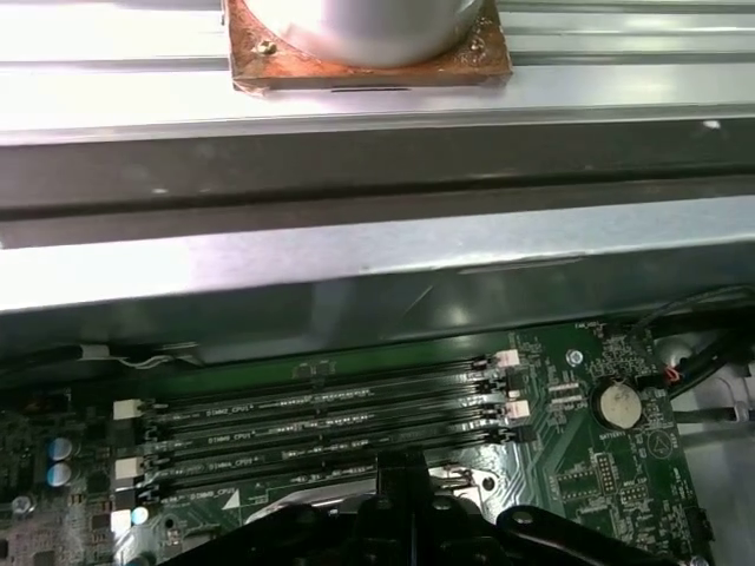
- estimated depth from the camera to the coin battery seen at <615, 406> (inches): 8.1
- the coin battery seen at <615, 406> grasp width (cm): 2.3
